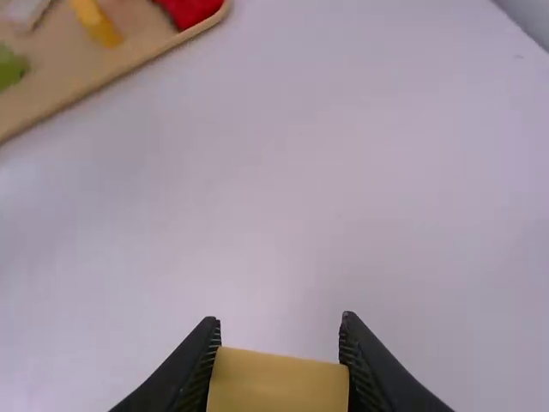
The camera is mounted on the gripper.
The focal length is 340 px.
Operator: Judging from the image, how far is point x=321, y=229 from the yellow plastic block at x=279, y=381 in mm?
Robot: 187mm.
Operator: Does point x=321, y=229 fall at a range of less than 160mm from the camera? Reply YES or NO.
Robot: NO.
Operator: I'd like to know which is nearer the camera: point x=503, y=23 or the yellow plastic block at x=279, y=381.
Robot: The yellow plastic block at x=279, y=381.
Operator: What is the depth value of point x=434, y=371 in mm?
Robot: 225mm.
